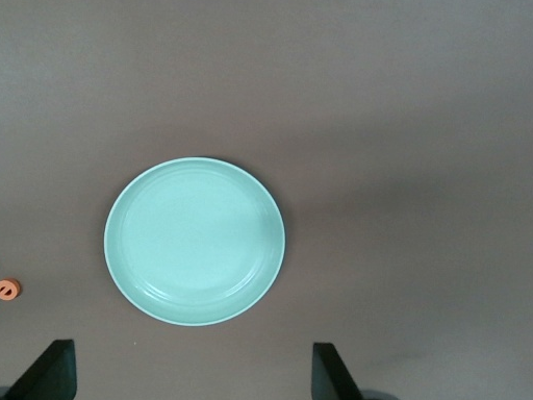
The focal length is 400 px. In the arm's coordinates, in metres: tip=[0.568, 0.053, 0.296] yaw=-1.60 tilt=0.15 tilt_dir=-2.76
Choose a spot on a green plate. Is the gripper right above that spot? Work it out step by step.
Green plate: at (195, 241)
Spot straight below the gripper: (196, 192)
Gap right in the image ≈ -0.002 m
Gap up in the image ≈ -0.057 m
Image right, in the arm's axes = (cos(yaw), sin(yaw)) = (cos(-1.60), sin(-1.60)) = (-0.029, -1.000)
Image up, in the arm's axes = (-sin(yaw), cos(yaw)) = (1.000, -0.029)
Move = gap right × image right + gap up × image up = -0.002 × (-0.029, -1.000) + (-0.057) × (1.000, -0.029) = (-0.057, 0.004) m
Target = tip + move = (0.568, 0.053) + (-0.057, 0.004) = (0.511, 0.057) m
Distance to move = √((-0.057)² + 0.004²) = 0.057 m
Lined up (within 0.02 m)? 0.057 ≥ 0.02, so no
